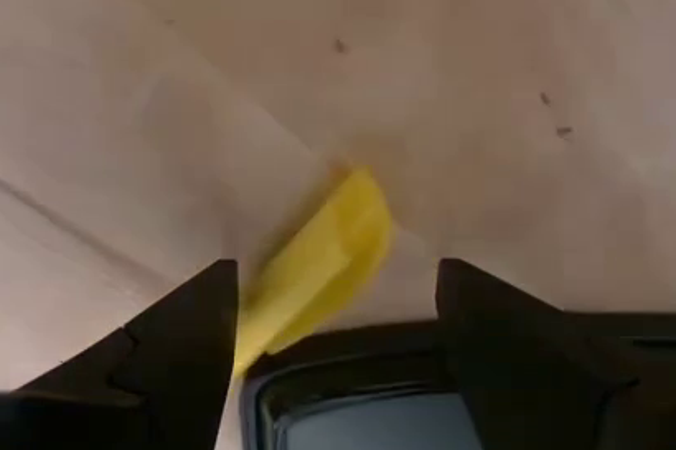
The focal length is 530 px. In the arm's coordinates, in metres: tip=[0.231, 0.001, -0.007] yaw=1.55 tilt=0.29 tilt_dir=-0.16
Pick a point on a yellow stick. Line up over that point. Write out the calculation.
Yellow stick: pixel (317, 259)
Going straight down, the gripper lands at: (347, 279)
Offset right in the image ~ -0.006 m
Offset up in the image ~ 0.005 m
Image right, in the arm's axes = (cos(yaw), sin(yaw)) = (cos(1.55), sin(1.55)) = (0.021, 1.000)
Image up, in the arm's axes = (-sin(yaw), cos(yaw)) = (-1.000, 0.021)
Move = offset right * image right + offset up * image up = -0.006 * (0.021, 1.000) + 0.005 * (-1.000, 0.021) = (-0.005, -0.006) m
New position = tip + move = (0.231, 0.001) + (-0.005, -0.006) = (0.226, -0.005) m
Distance to move = sqrt((-0.005)**2 + (-0.006)**2) = 0.008 m
Lined up to begin with (within 0.02 m)? 0.008 < 0.02, so yes
